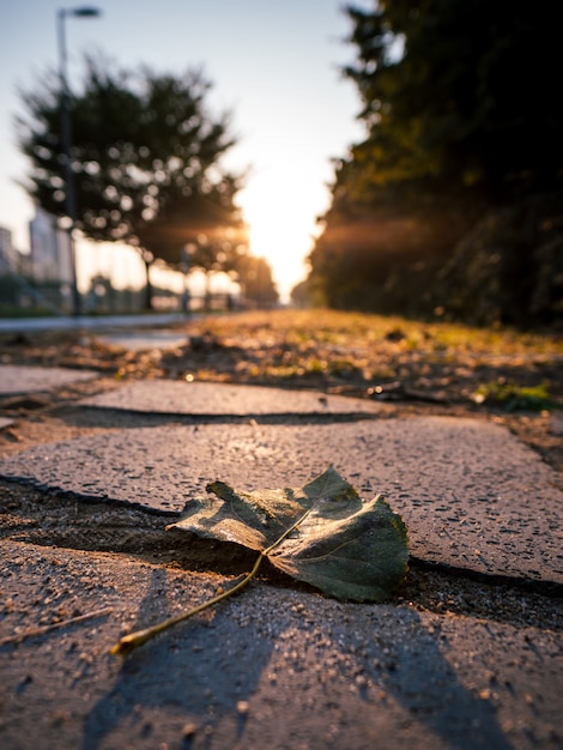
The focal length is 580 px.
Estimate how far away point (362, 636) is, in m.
0.314
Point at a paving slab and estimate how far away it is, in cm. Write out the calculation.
Position in the image: (224, 399)
Opposite edges: (83, 399), (380, 406)
Apparent size = sqrt((380 - 83)**2 + (406 - 399)**2) = 297 px
True size ~ 38.0 cm
Distance from the camera = focal length * true size / apparent size = 580 * 38.0 / 297 = 74.2 cm
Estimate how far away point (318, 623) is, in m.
0.321
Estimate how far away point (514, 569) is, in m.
0.364
